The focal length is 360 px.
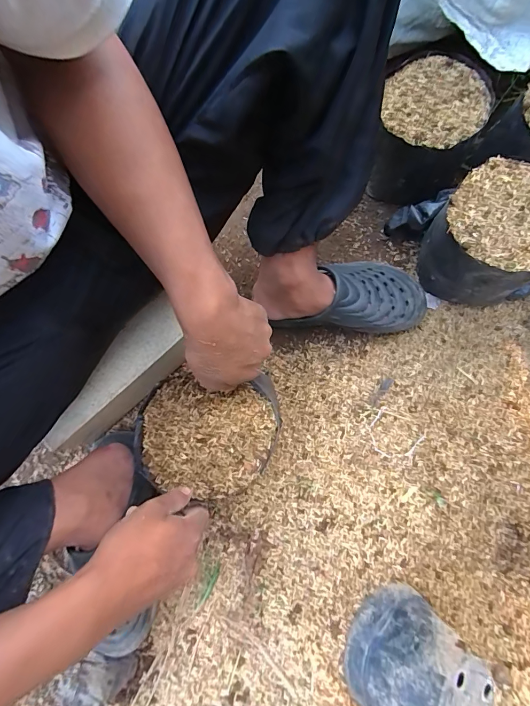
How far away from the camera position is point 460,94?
455 mm

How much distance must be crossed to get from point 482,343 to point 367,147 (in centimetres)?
38.7

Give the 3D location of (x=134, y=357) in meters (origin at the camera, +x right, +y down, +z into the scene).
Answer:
(-0.171, -0.002, 0.517)

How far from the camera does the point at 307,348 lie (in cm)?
59.9

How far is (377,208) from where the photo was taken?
60.9cm

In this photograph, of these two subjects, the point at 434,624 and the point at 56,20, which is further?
the point at 434,624

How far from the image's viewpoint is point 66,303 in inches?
14.09

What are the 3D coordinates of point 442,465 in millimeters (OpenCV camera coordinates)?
(245, 147, 496)

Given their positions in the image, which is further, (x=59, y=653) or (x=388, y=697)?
(x=388, y=697)

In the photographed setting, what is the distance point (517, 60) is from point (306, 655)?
825mm

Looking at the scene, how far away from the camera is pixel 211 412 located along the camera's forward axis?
0.425 m

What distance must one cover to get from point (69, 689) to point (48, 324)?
0.488 meters

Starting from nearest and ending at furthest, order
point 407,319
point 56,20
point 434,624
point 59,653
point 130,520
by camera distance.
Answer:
point 56,20 < point 59,653 < point 130,520 < point 434,624 < point 407,319

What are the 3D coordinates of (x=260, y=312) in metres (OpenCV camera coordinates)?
(-0.001, -0.048, 0.386)

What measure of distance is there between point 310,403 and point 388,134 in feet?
1.348

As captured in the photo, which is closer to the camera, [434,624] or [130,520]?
[130,520]

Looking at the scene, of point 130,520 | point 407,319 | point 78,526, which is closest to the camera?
point 130,520

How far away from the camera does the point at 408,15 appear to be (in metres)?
0.534

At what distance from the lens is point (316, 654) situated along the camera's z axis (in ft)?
1.495

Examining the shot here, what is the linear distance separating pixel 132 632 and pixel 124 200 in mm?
541

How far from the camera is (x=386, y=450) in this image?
523 mm

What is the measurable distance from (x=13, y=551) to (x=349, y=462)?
390mm

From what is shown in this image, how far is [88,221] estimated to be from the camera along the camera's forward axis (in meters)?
0.317
